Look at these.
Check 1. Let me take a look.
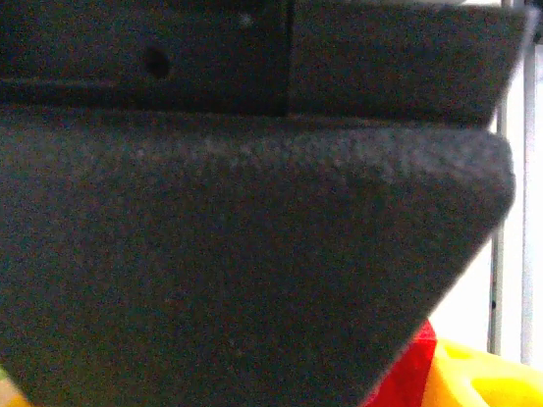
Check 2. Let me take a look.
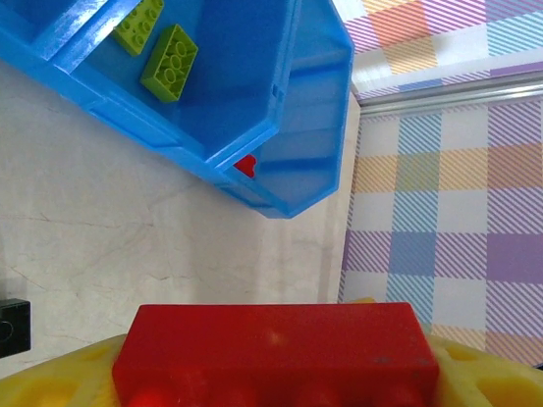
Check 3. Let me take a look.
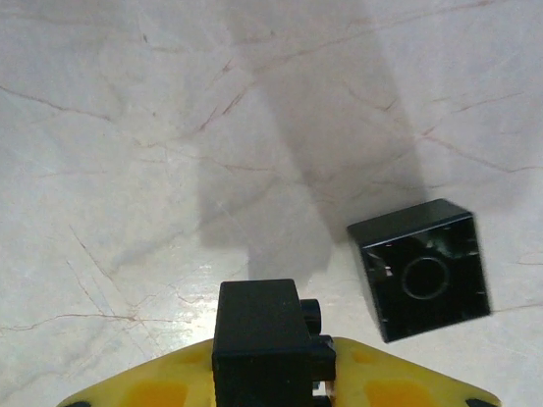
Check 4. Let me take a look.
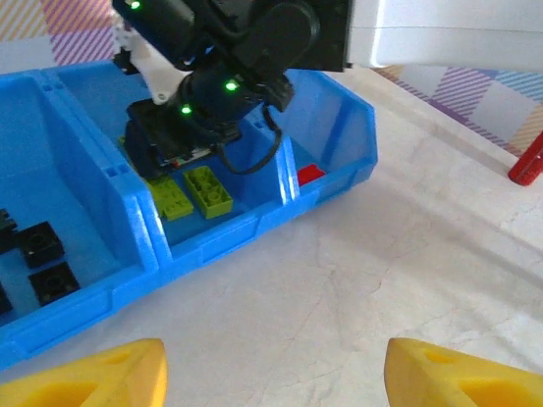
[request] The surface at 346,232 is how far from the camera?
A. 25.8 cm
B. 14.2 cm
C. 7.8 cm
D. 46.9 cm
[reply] D
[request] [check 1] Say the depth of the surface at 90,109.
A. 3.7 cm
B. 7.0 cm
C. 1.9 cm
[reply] A
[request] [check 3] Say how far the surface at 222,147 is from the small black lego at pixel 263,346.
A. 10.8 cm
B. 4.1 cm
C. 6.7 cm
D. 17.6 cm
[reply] C
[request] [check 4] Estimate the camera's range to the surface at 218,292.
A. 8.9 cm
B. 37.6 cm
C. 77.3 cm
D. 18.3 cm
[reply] B
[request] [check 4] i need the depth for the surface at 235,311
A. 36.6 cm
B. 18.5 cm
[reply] A
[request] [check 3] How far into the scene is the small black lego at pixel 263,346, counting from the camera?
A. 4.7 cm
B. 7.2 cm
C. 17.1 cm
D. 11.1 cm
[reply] B
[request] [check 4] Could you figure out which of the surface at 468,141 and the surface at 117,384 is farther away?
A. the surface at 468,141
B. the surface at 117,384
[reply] A
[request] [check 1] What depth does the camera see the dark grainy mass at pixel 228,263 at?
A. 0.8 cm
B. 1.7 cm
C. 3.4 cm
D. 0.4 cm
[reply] C
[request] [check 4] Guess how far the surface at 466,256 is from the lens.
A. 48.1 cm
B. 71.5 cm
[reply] A
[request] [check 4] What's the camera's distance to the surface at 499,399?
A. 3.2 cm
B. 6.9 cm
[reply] B
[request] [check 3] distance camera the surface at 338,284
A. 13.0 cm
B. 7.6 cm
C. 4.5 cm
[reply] A
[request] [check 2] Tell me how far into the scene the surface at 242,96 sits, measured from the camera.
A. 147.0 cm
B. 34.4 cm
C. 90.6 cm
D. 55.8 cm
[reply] B
